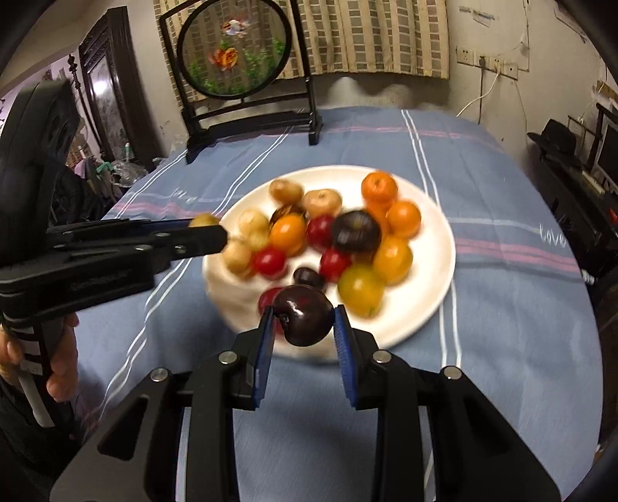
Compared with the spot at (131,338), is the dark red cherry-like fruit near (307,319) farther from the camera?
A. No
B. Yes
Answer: A
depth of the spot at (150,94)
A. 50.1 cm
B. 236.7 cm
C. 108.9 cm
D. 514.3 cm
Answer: C
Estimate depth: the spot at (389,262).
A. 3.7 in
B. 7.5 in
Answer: B
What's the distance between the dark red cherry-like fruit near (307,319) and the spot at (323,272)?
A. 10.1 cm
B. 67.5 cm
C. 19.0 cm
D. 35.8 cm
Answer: A
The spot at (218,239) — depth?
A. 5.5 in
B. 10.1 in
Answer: A
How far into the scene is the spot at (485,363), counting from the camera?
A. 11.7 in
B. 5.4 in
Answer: B
